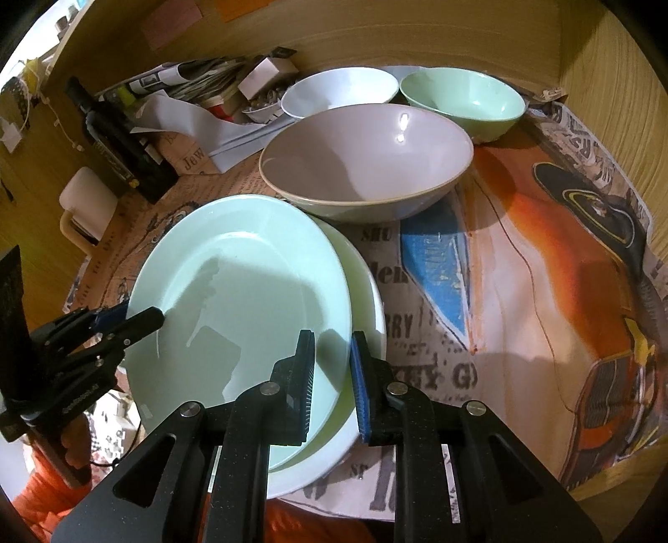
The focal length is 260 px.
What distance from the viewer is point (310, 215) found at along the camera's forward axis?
0.16 m

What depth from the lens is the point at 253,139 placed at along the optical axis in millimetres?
317

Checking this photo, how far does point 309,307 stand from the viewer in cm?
13.8

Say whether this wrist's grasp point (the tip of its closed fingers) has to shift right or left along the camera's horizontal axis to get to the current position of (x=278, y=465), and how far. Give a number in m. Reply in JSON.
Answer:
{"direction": "left", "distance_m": 0.026}

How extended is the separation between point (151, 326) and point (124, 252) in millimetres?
226

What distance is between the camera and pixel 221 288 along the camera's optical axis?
0.17m

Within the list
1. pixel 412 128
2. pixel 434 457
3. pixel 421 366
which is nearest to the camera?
pixel 434 457

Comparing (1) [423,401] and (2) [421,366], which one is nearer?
(1) [423,401]

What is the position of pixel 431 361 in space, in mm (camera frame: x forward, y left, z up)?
(127, -57, -46)

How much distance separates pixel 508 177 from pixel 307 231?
0.19 meters

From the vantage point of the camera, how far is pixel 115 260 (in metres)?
0.29

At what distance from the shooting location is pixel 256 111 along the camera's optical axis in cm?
30.4

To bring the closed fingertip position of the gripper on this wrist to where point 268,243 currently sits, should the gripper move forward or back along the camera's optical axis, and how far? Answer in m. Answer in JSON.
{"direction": "forward", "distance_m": 0.032}

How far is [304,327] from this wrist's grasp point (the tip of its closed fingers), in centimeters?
1.7

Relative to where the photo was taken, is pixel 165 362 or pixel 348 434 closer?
pixel 348 434

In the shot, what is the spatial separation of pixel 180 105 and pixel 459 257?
40.7cm

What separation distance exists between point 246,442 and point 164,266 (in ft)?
0.57

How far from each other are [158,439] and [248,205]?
14.5cm

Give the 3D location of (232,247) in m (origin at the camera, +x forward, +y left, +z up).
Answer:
(0.174, 0.067, 0.020)

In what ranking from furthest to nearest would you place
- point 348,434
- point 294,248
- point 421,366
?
point 294,248
point 421,366
point 348,434

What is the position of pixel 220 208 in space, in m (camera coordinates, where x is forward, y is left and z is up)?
(0.169, 0.076, 0.048)

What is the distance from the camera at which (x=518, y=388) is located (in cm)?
10.3

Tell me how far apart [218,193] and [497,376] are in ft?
1.05

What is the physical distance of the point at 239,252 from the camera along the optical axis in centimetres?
17.1

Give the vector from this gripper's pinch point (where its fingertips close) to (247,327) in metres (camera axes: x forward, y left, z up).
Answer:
(0.022, 0.050, 0.005)

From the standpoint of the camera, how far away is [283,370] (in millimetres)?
91

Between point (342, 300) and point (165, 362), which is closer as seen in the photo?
point (342, 300)
